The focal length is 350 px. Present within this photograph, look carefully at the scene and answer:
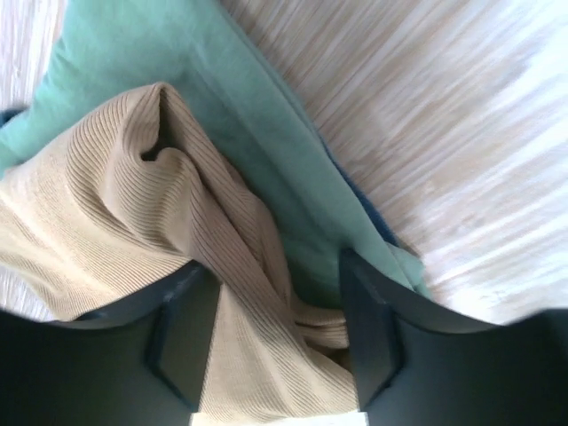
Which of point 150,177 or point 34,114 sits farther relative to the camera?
point 34,114

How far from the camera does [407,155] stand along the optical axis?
0.465 ft

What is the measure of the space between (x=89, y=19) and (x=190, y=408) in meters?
0.15

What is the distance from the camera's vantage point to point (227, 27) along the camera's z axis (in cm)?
11.7

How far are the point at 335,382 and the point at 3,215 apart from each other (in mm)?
175

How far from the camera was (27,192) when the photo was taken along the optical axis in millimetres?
148

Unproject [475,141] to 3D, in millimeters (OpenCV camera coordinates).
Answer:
(71, -27, 130)

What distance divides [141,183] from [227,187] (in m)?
0.03

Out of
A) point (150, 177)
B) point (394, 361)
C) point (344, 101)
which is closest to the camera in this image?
point (394, 361)

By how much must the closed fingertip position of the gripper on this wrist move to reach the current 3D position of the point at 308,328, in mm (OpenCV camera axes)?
(13, 34, 7)

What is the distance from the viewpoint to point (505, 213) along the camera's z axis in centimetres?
13.9

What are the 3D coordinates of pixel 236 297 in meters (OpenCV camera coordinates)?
(-0.018, 0.031, 0.128)

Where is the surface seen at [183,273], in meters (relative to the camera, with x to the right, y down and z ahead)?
(-0.031, 0.019, 0.107)

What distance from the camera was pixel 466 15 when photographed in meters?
0.11

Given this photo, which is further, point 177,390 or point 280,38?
point 280,38

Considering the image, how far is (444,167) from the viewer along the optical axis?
0.14 meters

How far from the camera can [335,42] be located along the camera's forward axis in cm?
13.0

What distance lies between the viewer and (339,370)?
5.85 inches

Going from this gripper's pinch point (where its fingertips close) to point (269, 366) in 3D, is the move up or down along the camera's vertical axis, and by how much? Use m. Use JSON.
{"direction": "down", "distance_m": 0.048}

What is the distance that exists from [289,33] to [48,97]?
0.12 m

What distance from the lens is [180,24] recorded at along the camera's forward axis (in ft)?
0.40

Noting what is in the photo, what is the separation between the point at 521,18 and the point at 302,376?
150mm

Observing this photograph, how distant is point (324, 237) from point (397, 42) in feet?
0.26

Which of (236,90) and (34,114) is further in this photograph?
(34,114)

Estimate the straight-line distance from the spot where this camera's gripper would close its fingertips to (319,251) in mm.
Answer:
17

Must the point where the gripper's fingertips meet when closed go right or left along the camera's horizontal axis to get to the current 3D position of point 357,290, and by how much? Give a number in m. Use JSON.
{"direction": "right", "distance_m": 0.026}

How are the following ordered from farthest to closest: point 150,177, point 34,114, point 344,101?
point 34,114
point 344,101
point 150,177
